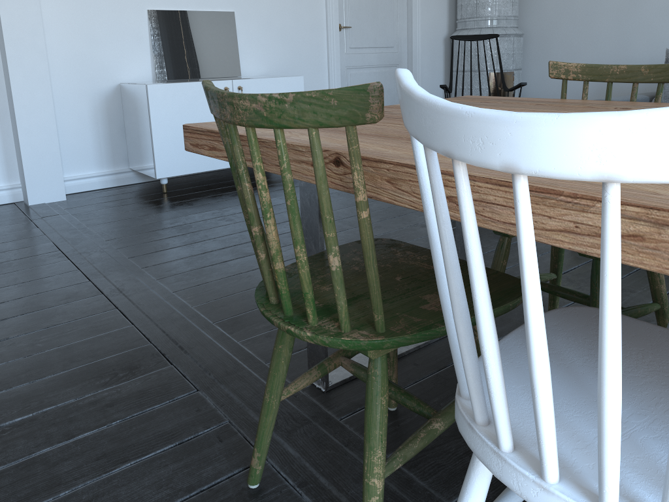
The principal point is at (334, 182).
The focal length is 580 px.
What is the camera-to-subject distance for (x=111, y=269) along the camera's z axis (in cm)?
246

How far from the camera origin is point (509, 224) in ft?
2.12

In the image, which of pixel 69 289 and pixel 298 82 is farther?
pixel 298 82

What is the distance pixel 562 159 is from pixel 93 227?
3.11 m

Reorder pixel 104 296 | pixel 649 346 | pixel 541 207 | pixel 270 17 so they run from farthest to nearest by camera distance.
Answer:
1. pixel 270 17
2. pixel 104 296
3. pixel 649 346
4. pixel 541 207

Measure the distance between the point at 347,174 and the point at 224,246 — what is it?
1973mm

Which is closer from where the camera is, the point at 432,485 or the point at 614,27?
the point at 432,485

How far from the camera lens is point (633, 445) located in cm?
62

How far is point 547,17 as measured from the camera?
569 centimetres

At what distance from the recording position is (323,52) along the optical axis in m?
5.11

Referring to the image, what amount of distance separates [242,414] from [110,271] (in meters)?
1.26

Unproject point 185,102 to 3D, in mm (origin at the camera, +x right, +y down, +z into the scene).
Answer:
(-987, -532, 3821)

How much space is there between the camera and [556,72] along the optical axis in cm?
168

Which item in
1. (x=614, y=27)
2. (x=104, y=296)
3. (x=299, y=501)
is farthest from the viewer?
(x=614, y=27)

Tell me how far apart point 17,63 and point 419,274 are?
331cm

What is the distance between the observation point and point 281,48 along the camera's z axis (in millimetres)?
4850

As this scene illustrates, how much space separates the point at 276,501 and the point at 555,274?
3.41 ft

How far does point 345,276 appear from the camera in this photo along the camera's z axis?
3.66 ft

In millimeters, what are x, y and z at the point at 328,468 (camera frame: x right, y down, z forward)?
(-12, 607, 1222)

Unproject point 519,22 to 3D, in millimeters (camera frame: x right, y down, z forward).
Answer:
(1908, -1652, 5948)

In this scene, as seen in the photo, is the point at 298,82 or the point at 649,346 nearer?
the point at 649,346

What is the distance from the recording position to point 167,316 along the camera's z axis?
198cm

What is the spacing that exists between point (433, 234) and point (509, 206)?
0.09m
